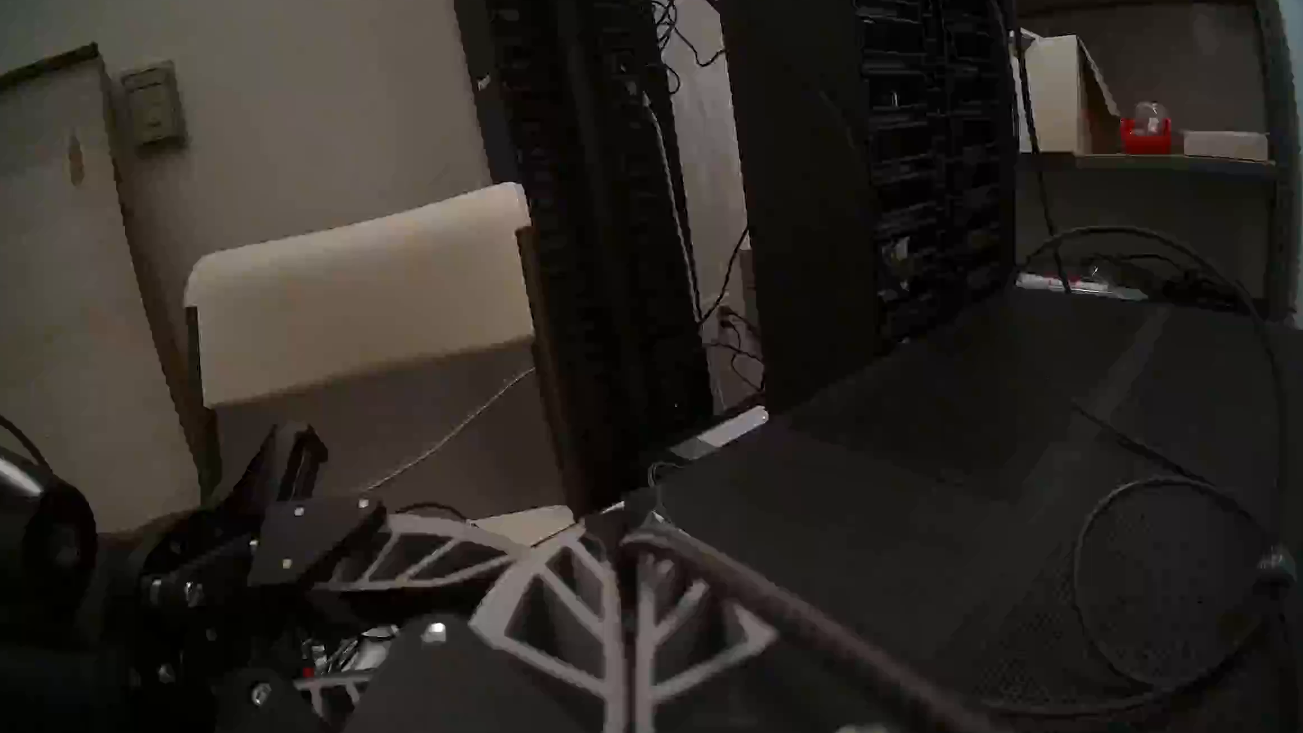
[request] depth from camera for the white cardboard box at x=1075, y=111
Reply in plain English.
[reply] In this image, the depth of the white cardboard box at x=1075, y=111 is roughly 93.9cm.
